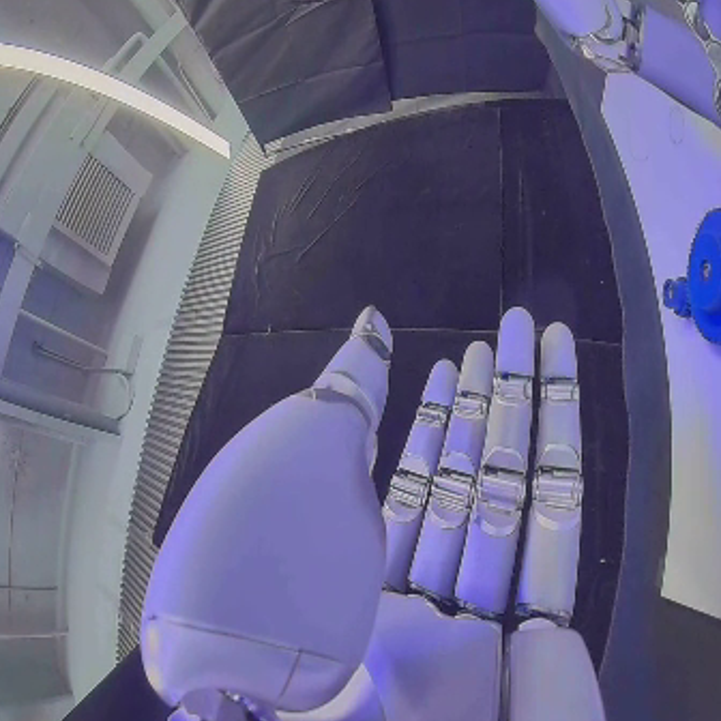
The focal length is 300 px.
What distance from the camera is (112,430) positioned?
124.1cm

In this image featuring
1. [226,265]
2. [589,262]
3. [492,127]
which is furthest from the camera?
[226,265]

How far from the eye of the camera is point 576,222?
0.610 m

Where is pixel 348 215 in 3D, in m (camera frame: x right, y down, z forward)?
(-0.036, -0.379, 0.922)

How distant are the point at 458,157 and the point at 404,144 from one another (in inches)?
8.04

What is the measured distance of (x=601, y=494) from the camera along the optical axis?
17.00 inches

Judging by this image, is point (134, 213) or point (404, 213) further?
point (134, 213)

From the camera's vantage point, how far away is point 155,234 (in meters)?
1.599

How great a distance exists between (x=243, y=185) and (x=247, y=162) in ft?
0.581

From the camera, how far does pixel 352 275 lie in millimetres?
842

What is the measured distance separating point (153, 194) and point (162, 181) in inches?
4.34

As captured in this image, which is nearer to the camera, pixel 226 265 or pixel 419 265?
pixel 419 265

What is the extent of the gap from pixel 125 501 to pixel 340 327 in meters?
1.255

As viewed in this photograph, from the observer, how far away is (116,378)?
1352 mm

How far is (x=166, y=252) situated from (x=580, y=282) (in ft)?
6.278

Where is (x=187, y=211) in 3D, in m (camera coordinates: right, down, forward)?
(-1.010, -0.754, 1.514)

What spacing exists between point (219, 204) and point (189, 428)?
0.974m

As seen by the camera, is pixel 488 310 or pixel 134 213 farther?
pixel 134 213

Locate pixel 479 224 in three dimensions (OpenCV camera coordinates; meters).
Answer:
(0.311, -0.295, 0.720)

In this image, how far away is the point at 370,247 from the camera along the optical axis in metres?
0.844

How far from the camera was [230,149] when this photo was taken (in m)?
1.575

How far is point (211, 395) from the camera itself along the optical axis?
964 mm

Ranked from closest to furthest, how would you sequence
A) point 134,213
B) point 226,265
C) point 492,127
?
point 492,127 → point 226,265 → point 134,213
